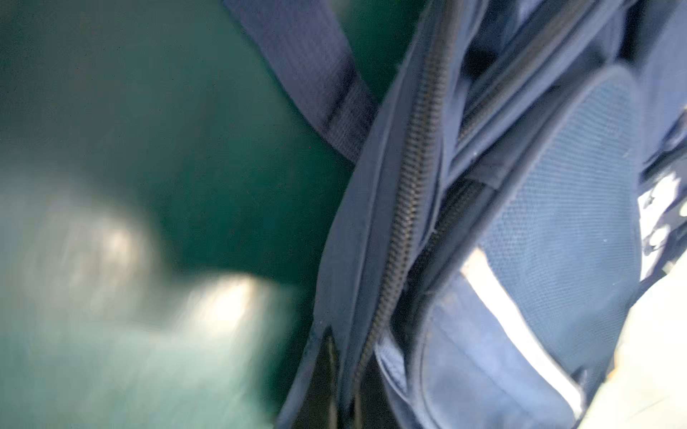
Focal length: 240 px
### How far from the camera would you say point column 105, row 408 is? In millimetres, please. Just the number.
89

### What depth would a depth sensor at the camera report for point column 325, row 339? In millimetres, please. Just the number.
84

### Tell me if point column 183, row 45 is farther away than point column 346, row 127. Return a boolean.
false

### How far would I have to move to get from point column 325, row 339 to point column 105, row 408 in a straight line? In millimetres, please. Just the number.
86

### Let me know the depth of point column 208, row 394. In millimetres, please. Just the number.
107

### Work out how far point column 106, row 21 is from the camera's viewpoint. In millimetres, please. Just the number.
57

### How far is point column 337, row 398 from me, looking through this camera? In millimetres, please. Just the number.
65

